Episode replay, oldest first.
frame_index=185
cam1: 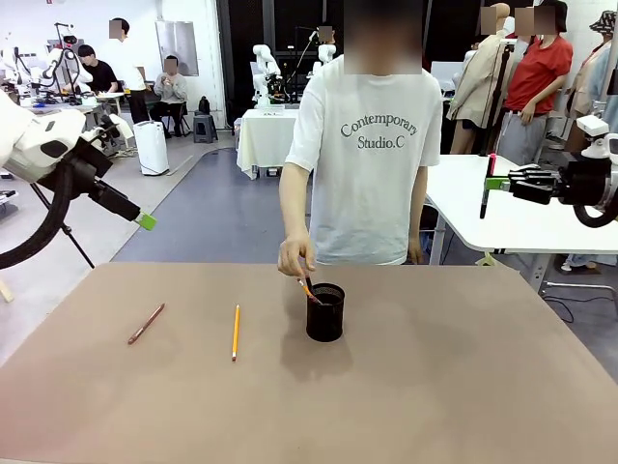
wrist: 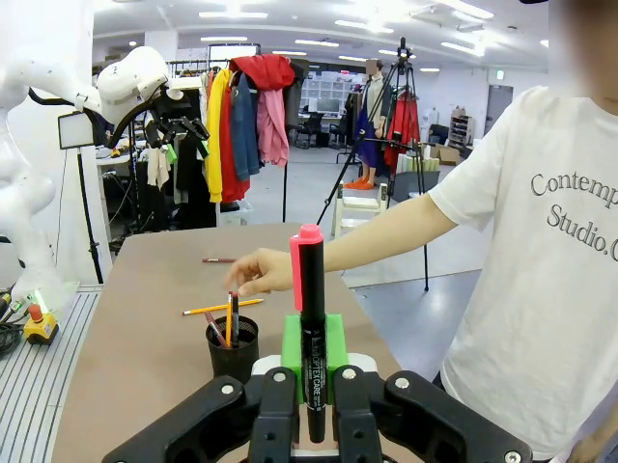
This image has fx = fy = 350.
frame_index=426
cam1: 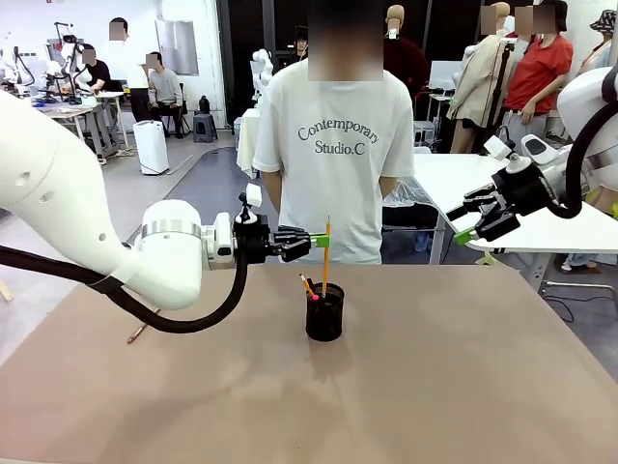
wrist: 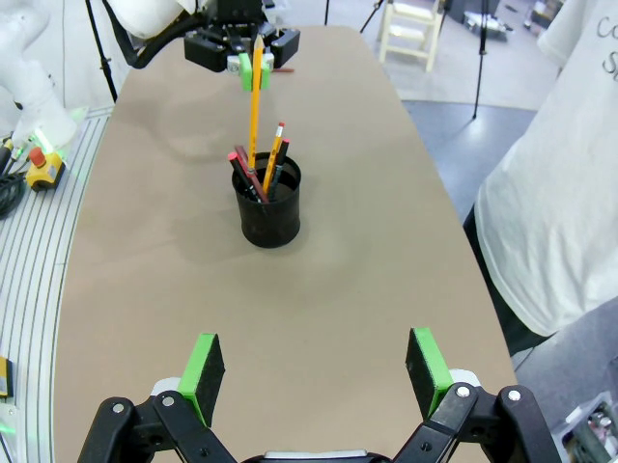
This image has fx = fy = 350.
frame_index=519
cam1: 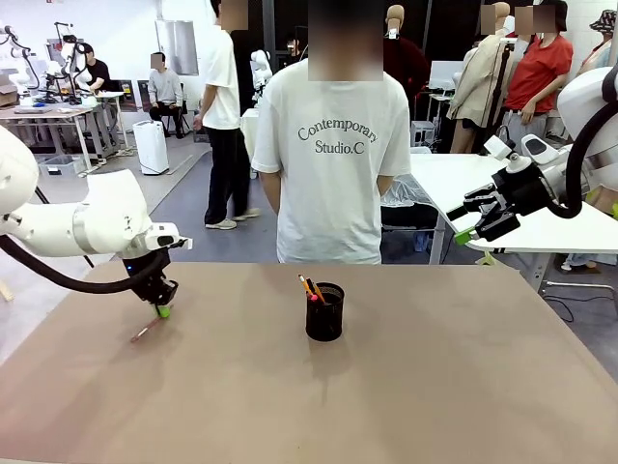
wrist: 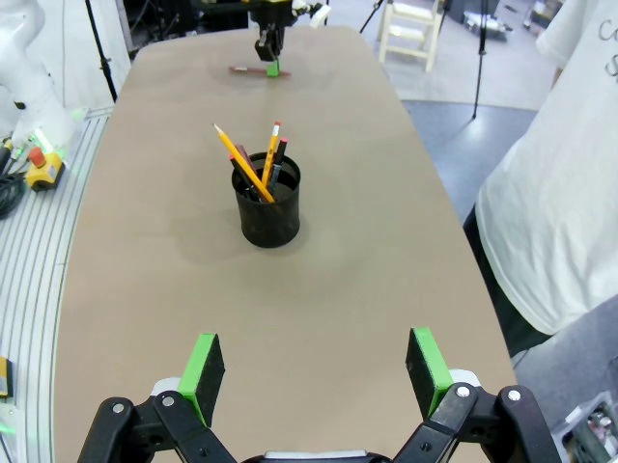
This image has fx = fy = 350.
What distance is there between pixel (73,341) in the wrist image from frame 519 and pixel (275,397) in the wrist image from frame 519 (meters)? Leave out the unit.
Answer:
0.28
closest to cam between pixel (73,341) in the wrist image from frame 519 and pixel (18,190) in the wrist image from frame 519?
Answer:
pixel (73,341) in the wrist image from frame 519
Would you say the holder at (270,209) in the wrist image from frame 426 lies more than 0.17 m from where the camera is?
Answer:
yes
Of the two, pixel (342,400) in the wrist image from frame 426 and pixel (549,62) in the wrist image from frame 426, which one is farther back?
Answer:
pixel (549,62) in the wrist image from frame 426
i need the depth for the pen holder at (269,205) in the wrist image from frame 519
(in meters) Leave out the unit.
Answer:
0.40
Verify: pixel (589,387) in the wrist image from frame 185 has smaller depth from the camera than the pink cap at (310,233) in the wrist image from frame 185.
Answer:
no
